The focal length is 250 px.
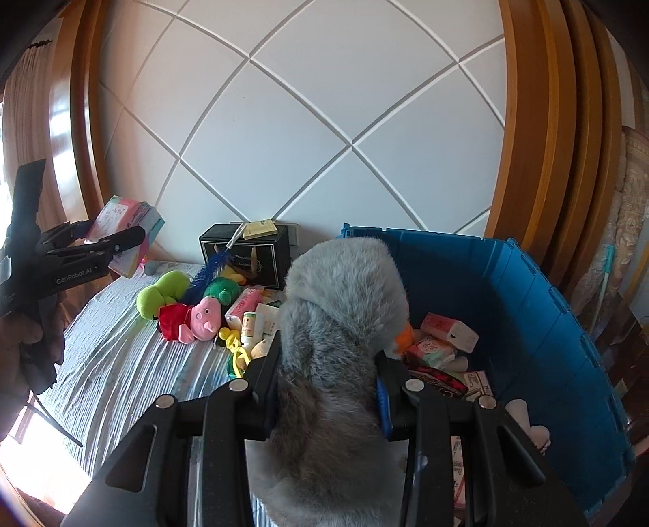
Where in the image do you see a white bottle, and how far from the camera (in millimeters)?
[249,324], 567 millimeters

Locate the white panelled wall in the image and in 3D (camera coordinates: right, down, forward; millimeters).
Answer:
(324, 122), at (2, -429, 610)

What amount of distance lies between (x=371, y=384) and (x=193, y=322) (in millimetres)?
619

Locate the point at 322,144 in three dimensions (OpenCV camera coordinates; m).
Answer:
(-0.003, -0.373, 0.649)

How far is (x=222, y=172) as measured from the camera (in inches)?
28.96

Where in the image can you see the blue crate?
(547, 324)

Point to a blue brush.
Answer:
(211, 268)

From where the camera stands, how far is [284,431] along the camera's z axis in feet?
0.253

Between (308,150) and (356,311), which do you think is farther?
(308,150)

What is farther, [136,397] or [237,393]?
[136,397]

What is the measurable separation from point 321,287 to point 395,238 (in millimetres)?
420

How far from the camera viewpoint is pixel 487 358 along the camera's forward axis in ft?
1.574

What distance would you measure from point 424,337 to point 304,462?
1.754 ft

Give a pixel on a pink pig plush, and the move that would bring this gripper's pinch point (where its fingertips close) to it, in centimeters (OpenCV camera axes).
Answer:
[194, 320], offset (-33.9, 8.5, 45.6)

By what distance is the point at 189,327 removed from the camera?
0.585 meters

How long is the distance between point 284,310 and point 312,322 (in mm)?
17

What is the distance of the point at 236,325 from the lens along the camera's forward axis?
1.970 ft

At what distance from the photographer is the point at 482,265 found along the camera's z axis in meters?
0.506

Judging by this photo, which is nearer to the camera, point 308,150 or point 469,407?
point 469,407

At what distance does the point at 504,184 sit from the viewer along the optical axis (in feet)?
1.686

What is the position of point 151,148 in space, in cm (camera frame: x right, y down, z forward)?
(-66.3, -48.4, 69.7)

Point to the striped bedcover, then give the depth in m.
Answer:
(121, 365), 0.514 m

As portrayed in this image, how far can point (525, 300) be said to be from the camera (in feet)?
1.250
